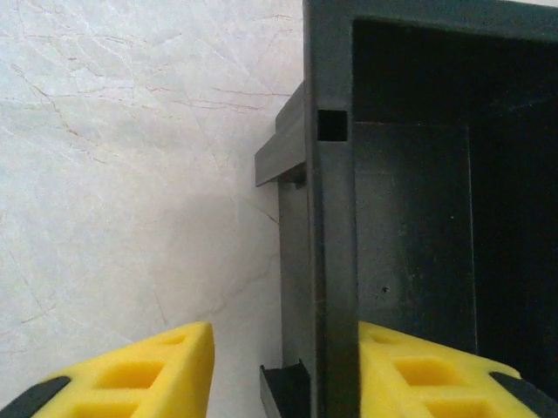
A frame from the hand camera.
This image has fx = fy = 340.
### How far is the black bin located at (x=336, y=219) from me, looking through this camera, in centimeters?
7.3 centimeters.

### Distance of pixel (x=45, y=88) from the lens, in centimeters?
Maybe 13.4 centimeters.

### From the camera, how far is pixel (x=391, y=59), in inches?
Roughly 3.8 inches from the viewpoint.

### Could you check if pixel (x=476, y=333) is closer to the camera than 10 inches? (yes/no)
Yes.

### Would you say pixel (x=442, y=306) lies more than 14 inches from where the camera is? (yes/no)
No.

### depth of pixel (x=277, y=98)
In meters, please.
Roughly 0.154 meters.

